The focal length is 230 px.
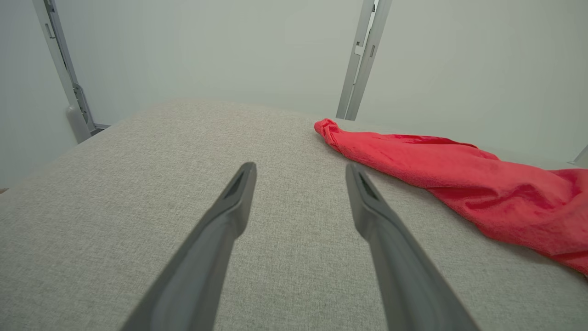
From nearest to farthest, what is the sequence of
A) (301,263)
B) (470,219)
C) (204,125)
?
(301,263) → (470,219) → (204,125)

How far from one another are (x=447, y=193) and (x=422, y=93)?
62.3 centimetres

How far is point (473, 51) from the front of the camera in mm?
685

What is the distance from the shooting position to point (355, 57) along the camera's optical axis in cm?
72.5

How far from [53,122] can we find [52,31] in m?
0.369

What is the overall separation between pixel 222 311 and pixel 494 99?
1.009 meters

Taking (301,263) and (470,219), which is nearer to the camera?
(301,263)

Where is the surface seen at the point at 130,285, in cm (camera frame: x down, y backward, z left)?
(10.2, -17.1, 13.1)

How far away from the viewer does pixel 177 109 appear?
432mm

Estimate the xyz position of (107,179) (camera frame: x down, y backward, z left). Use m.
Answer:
(0.025, -0.253, 0.218)

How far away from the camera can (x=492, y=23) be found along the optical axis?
64.0 centimetres

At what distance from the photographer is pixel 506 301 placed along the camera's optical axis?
7.53 inches

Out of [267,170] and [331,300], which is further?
[267,170]

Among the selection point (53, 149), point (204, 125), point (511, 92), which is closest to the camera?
point (204, 125)

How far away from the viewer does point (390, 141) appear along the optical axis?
32.3cm

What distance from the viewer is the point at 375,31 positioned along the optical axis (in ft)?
2.237

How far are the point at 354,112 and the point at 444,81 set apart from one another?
311 mm

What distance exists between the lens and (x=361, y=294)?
186 millimetres

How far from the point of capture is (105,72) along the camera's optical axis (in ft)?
2.647

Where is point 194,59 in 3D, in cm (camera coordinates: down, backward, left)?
(-34.0, -76.5, 34.6)

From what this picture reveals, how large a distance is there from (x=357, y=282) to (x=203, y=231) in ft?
0.566

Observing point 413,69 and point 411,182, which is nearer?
point 411,182

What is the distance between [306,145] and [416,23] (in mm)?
601
